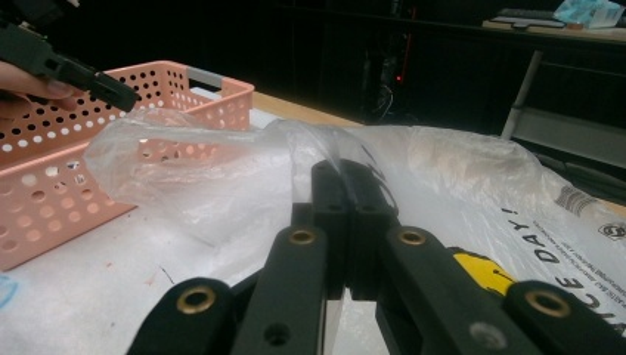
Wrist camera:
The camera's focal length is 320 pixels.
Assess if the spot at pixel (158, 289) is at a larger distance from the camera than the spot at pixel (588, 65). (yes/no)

no

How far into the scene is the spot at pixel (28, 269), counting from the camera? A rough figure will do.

approx. 25 centimetres

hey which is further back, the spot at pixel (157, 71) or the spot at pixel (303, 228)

the spot at pixel (157, 71)

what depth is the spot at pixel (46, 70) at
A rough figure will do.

approx. 27 centimetres

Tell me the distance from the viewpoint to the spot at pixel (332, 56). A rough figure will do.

approx. 149 centimetres

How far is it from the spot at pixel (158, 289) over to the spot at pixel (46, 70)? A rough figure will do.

approx. 21 centimetres

